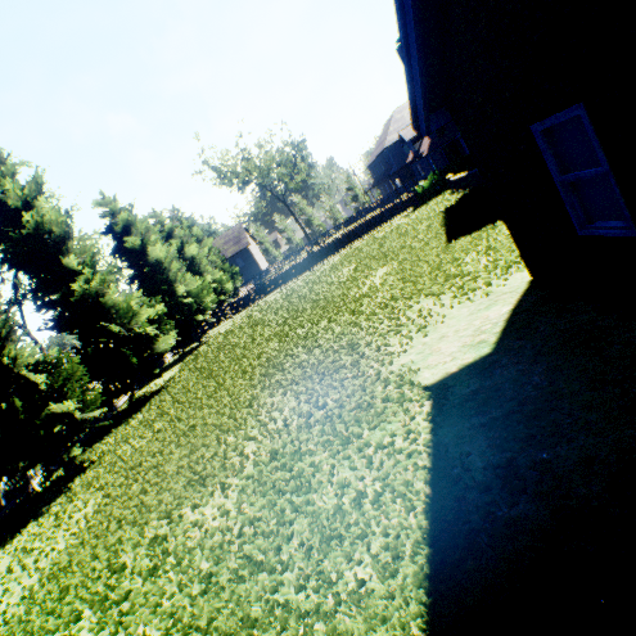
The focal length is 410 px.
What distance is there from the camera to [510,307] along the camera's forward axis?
6999mm

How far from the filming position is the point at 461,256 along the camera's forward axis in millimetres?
11509

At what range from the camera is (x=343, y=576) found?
12.4 feet

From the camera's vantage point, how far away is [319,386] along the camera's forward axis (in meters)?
8.46

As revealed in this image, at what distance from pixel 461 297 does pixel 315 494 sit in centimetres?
523

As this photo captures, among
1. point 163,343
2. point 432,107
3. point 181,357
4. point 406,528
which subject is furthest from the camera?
point 181,357

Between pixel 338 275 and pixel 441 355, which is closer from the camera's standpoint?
pixel 441 355

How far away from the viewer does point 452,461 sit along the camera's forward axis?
438cm

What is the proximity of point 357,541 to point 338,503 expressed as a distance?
71cm

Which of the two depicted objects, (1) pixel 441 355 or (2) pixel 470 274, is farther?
(2) pixel 470 274

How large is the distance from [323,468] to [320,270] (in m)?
24.4

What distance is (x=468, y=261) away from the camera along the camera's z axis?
10862 millimetres

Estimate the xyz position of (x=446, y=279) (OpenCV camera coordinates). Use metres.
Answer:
(3.18, -0.94, 10.31)

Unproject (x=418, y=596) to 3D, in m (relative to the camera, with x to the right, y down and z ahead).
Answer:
(0.77, 2.14, 3.13)

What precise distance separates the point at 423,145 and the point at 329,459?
47.9 metres

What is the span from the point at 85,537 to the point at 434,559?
759 centimetres

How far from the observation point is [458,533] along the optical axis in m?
3.50

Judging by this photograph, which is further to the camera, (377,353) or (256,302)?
(256,302)

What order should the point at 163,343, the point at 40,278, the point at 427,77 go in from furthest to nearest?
the point at 163,343
the point at 40,278
the point at 427,77

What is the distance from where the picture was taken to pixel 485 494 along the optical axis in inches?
147

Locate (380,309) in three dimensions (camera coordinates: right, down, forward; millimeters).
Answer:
(1688, -228, 11124)

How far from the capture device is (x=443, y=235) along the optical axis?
15.2m

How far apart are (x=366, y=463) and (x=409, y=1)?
233 inches
